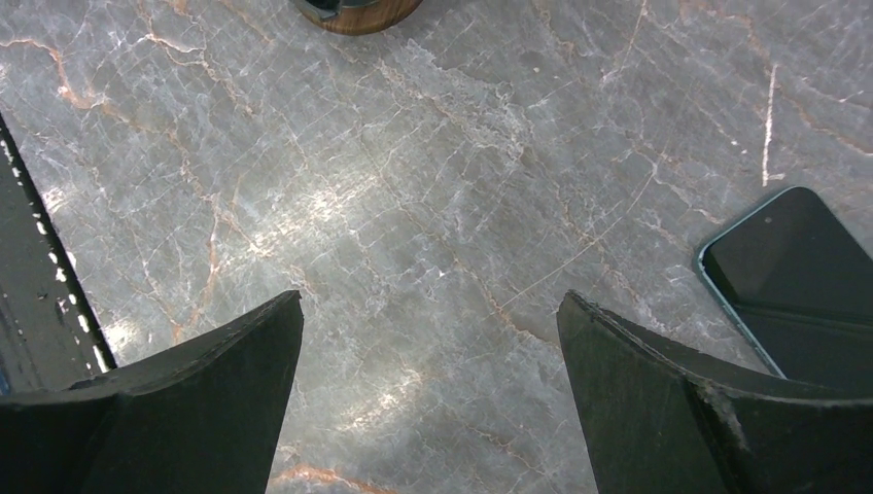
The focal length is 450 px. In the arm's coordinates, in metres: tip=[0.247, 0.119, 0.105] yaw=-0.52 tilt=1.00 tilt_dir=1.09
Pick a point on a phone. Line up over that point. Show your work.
Phone: pixel (787, 267)
Going straight down, the gripper lands at: (443, 299)
Error right in the image ≈ 0.175 m
Error up in the image ≈ 0.016 m
Image right, in the arm's axes = (cos(yaw), sin(yaw)) = (cos(-0.52), sin(-0.52)) = (0.868, -0.497)
Image up, in the arm's axes = (-sin(yaw), cos(yaw)) = (0.497, 0.868)
Move = error right × image right + error up × image up = 0.175 × (0.868, -0.497) + 0.016 × (0.497, 0.868) = (0.160, -0.073) m
Target = tip + move = (0.247, 0.119) + (0.160, -0.073) = (0.407, 0.046) m
Length of the move = √(0.160² + (-0.073)²) = 0.176 m
Lined up already (within 0.02 m)? 0.176 ≥ 0.02, so no
